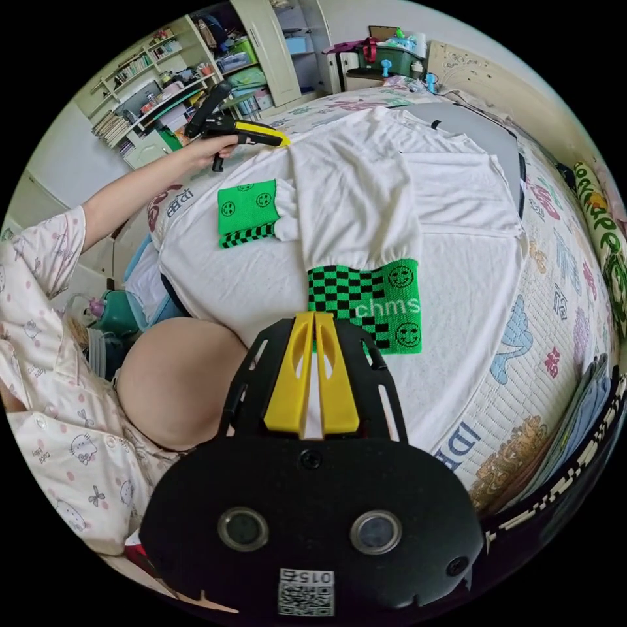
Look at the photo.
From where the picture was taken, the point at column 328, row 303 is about eleven inches away.
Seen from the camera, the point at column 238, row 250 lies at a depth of thirteen inches.
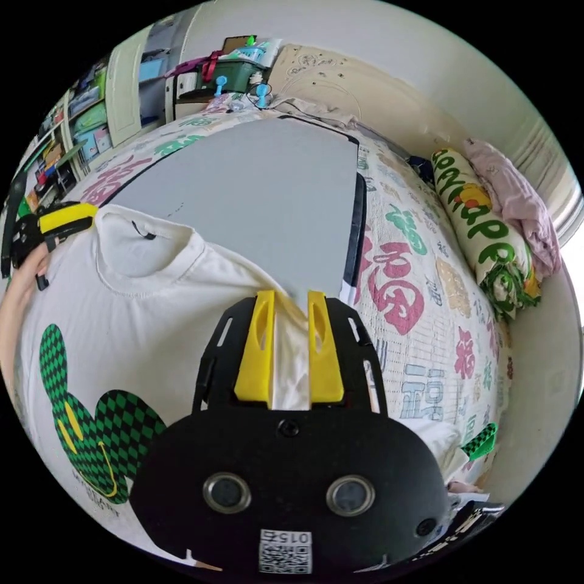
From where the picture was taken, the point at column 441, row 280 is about eighteen inches away.
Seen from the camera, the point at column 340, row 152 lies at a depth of twenty-five inches.
